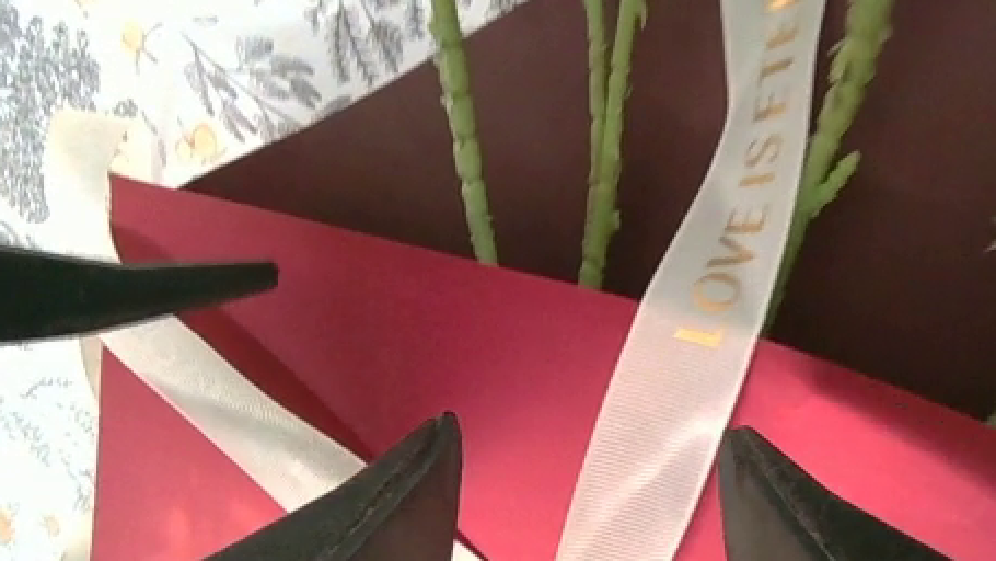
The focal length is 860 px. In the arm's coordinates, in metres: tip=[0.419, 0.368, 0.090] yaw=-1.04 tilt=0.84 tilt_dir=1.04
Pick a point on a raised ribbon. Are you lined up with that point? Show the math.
Raised ribbon: pixel (734, 202)
Where the gripper would land if lowered vertically: (643, 411)
Gap right in the image ≈ 0.008 m
Gap up in the image ≈ 0.041 m
Image right, in the arm's axes = (cos(yaw), sin(yaw)) = (cos(-1.04), sin(-1.04)) = (0.506, -0.862)
Image up, in the arm's axes = (-sin(yaw), cos(yaw)) = (0.862, 0.506)
Move = gap right * image right + gap up * image up = 0.008 * (0.506, -0.862) + 0.041 * (0.862, 0.506) = (0.039, 0.014) m
Goal = tip + move = (0.419, 0.368) + (0.039, 0.014) = (0.458, 0.382) m
Length of the move = sqrt(0.039^2 + 0.014^2) = 0.041 m
Lined up (within 0.02 m)? 0.041 >= 0.02, so no
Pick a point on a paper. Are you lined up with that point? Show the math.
Paper: pixel (397, 356)
Where the gripper would land if lowered vertically: (643, 411)
Gap right in the image ≈ -0.059 m
Gap up in the image ≈ 0.007 m
Image right, in the arm's axes = (cos(yaw), sin(yaw)) = (cos(-1.04), sin(-1.04)) = (0.506, -0.862)
Image up, in the arm's axes = (-sin(yaw), cos(yaw)) = (0.862, 0.506)
Move = gap right * image right + gap up * image up = -0.059 * (0.506, -0.862) + 0.007 * (0.862, 0.506) = (-0.024, 0.054) m
Goal = tip + move = (0.419, 0.368) + (-0.024, 0.054) = (0.395, 0.422) m
Length of the move = sqrt((-0.024)^2 + 0.054^2) = 0.059 m
Lined up (within 0.02 m)? 0.059 >= 0.02, so no
